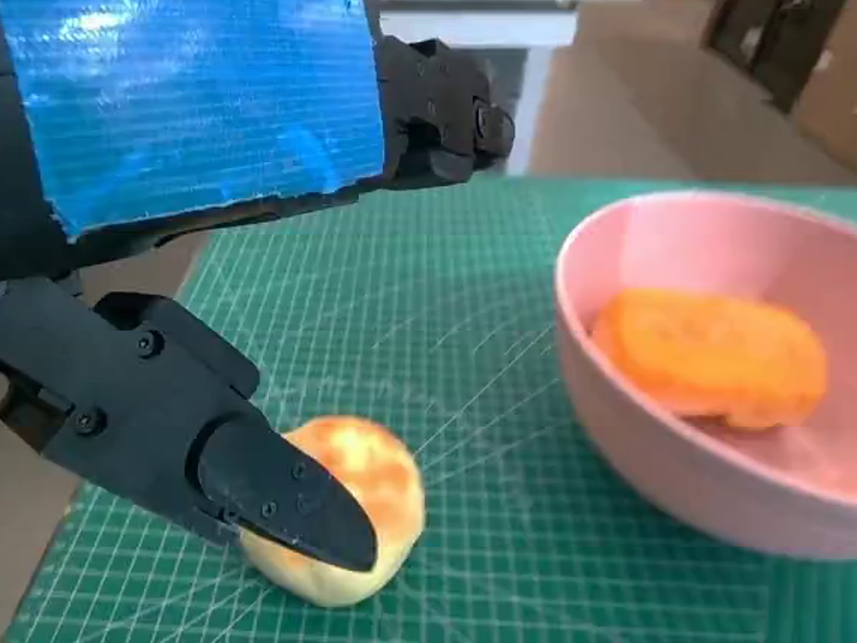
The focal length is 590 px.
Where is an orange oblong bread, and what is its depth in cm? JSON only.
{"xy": [712, 356], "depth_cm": 27.7}
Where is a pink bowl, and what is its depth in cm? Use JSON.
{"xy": [689, 487], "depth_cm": 20.3}
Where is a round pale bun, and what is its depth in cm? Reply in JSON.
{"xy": [387, 492], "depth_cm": 23.7}
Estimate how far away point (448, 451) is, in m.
0.30
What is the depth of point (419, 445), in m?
0.30
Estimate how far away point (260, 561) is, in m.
0.23
